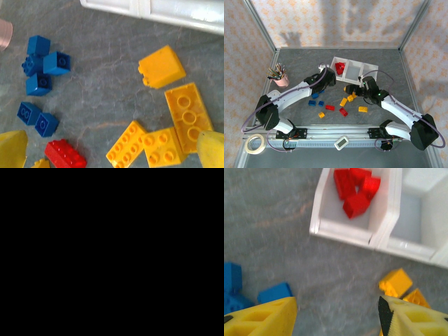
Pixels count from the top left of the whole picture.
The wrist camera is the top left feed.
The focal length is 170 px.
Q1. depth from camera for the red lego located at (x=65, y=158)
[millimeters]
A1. 247 mm.

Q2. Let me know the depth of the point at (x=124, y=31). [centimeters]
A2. 25.5 cm.

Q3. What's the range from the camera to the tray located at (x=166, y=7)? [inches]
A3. 7.0 in.

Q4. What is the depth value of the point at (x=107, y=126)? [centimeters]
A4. 24.8 cm.

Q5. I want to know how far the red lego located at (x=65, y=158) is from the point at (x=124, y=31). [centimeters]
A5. 20.7 cm.

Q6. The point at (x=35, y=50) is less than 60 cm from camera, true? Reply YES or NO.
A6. YES.

